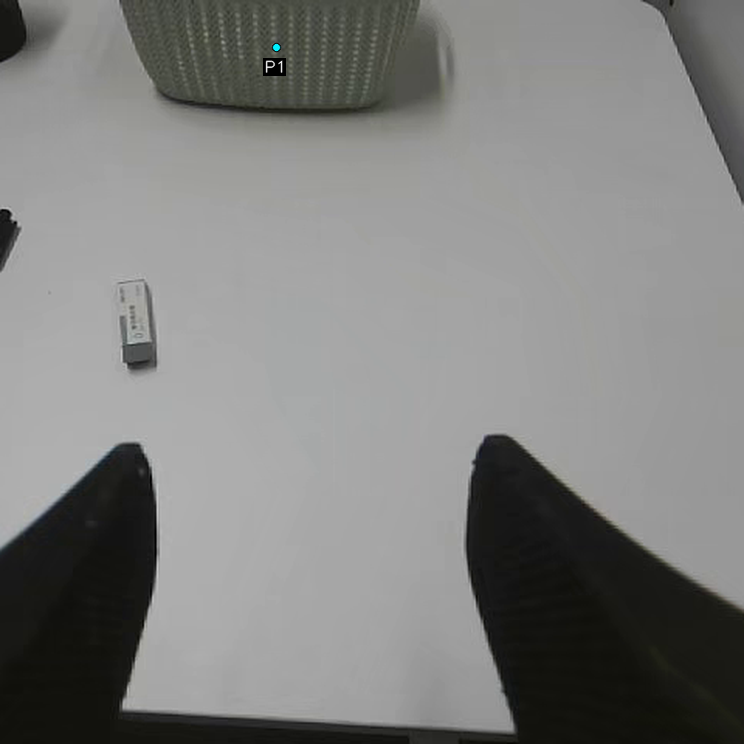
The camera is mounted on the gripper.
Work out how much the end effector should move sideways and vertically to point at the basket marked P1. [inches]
left by 0.7 inches; up by 1.7 inches
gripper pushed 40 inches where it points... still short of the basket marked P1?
no
